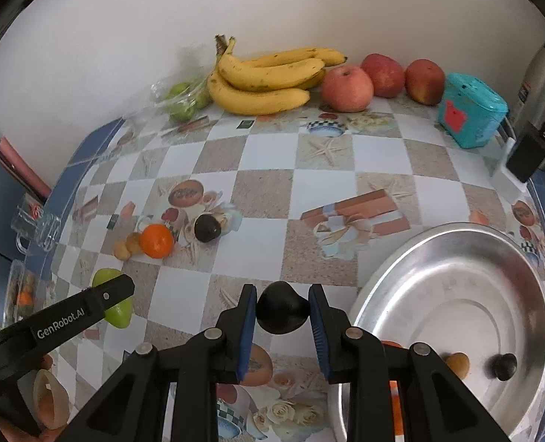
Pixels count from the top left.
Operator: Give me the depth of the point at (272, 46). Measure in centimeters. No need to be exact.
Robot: About 33 cm
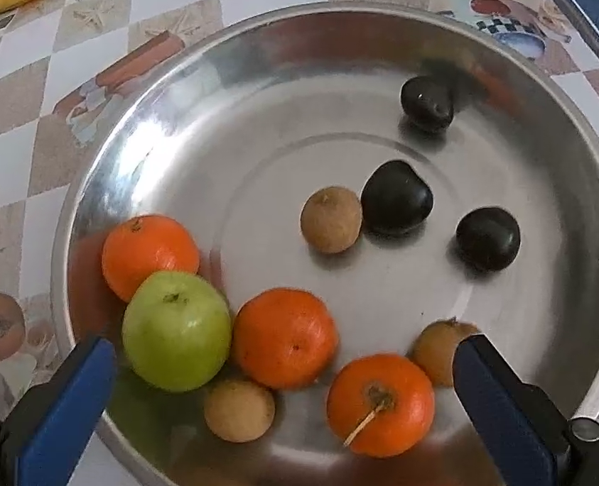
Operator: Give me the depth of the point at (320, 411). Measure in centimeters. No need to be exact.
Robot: About 16 cm
